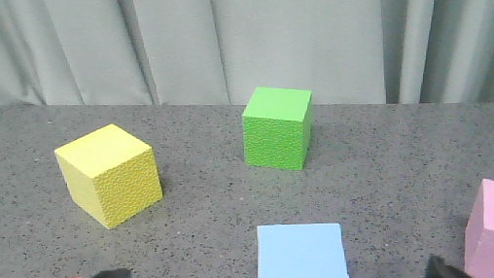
What's the minimum gripper opening that fits around the block seen at (108, 165)?
1. 3.9 centimetres
2. 18.5 centimetres
3. 8.5 centimetres
3. 8.5 centimetres
